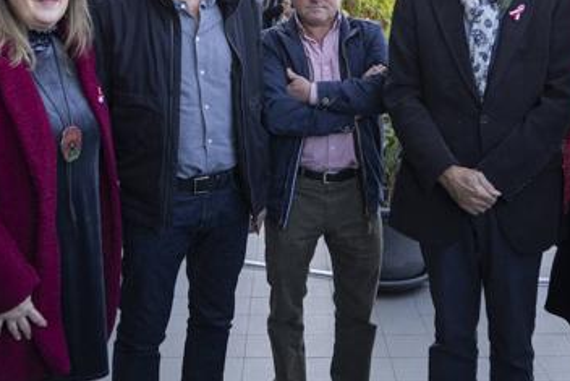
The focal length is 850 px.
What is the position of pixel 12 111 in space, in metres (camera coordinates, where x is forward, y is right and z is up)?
(2.12, -0.67, 0.20)

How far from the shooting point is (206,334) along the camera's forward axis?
304 cm

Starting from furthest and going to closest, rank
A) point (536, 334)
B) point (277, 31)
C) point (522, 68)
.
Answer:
point (536, 334) → point (277, 31) → point (522, 68)

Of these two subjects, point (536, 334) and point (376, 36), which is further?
point (536, 334)

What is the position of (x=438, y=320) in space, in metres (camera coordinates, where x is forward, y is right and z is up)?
(2.86, 0.52, -0.44)

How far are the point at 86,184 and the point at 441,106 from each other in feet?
3.66

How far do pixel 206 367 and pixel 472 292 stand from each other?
980mm

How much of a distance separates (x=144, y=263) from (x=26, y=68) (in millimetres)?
822

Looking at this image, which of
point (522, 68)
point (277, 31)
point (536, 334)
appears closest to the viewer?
point (522, 68)

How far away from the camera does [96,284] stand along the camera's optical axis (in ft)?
7.96

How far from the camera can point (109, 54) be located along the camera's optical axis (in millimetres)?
2641

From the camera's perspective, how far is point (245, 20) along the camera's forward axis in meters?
2.86

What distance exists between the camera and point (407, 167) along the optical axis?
9.15 ft

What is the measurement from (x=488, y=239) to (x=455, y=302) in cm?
25

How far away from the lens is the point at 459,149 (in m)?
2.65

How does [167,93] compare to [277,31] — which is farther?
[277,31]

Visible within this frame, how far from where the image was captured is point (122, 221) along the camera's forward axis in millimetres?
2715

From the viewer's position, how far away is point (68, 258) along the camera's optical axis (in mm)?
2364

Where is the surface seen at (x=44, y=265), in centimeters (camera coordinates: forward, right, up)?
(225, -63, -19)

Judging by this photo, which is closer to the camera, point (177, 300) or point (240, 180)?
point (240, 180)

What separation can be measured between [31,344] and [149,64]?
2.97 feet

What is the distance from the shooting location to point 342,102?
2.95 meters

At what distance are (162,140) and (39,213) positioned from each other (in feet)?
1.80
